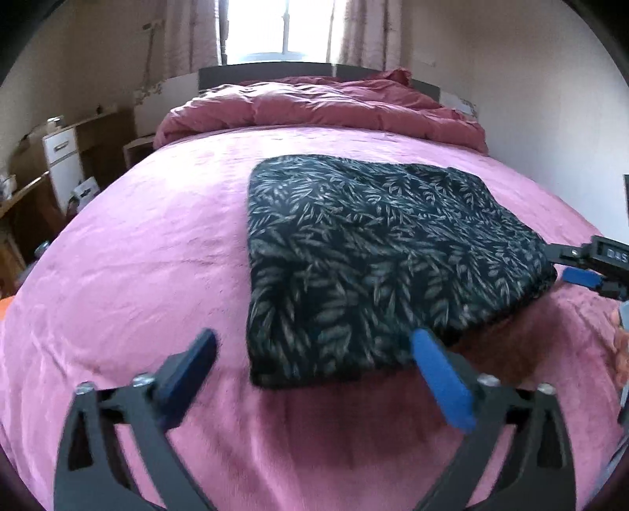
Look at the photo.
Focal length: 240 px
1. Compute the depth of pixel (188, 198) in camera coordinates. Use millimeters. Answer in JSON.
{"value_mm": 299}
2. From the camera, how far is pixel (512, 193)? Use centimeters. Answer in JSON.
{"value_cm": 46.7}
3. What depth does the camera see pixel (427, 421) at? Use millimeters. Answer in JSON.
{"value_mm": 100}
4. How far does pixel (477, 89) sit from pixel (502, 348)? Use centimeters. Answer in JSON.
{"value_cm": 278.8}
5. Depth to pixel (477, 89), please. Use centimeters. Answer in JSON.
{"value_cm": 153.1}
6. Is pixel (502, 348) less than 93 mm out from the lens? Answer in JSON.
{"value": false}
